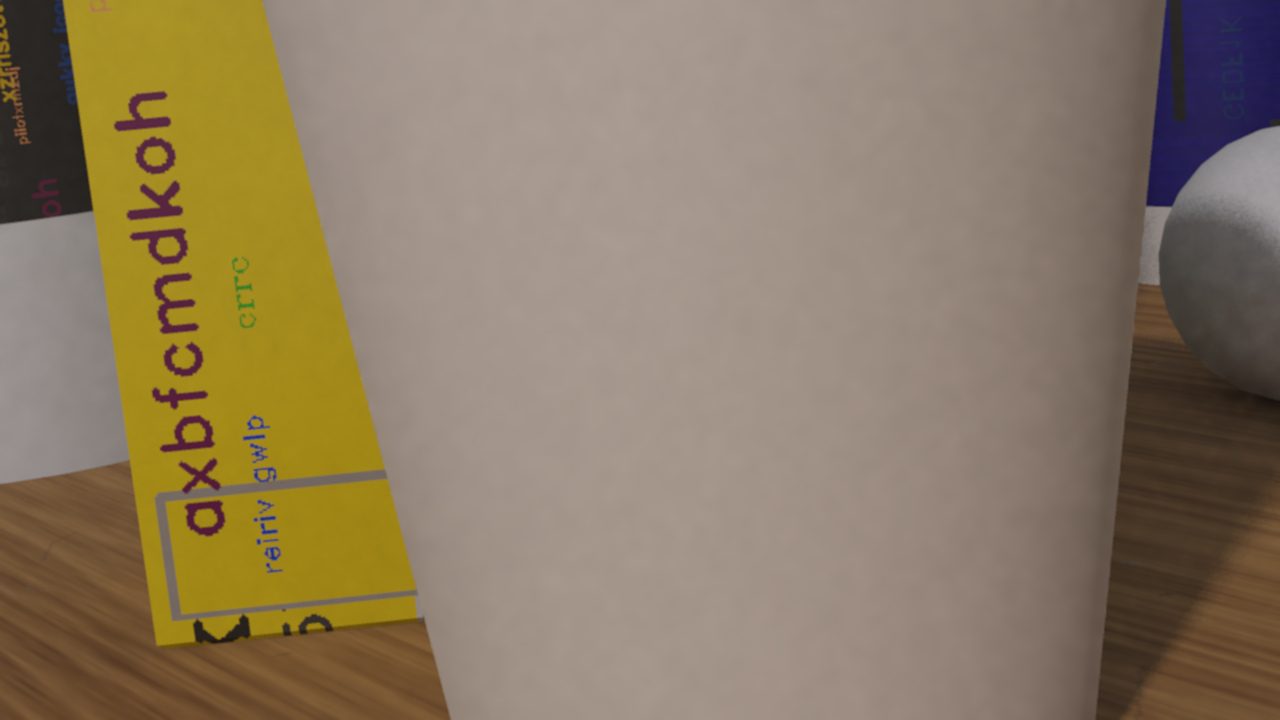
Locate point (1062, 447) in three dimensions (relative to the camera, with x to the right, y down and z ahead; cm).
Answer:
(3.4, 0.7, 16.7)

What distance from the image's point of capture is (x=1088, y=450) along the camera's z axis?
0.559ft

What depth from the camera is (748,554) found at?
159mm

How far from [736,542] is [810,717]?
0.016m

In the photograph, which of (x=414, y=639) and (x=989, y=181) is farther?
(x=414, y=639)

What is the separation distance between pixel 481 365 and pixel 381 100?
21 mm

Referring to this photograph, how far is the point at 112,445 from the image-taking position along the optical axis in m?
0.331

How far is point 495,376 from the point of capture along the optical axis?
0.526 ft

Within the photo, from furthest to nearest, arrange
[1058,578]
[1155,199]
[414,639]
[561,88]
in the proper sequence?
1. [1155,199]
2. [414,639]
3. [1058,578]
4. [561,88]

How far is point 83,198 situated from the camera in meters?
0.324

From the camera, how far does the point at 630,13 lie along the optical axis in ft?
0.477

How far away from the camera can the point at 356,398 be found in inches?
9.27

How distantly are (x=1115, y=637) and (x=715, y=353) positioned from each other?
0.083 meters

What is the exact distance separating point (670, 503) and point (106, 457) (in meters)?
0.193

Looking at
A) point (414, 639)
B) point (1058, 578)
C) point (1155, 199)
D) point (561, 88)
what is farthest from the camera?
point (1155, 199)

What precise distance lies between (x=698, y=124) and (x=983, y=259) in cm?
2.5

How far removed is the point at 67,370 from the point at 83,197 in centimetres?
2.7

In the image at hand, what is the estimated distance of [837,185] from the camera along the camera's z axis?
15.0 cm

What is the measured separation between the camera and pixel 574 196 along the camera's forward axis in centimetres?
15.1

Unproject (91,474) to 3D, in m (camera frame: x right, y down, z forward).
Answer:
(-0.085, 0.018, 0.326)

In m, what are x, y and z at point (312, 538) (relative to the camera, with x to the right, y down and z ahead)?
(-0.037, 0.020, 0.238)

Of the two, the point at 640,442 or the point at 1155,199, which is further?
the point at 1155,199
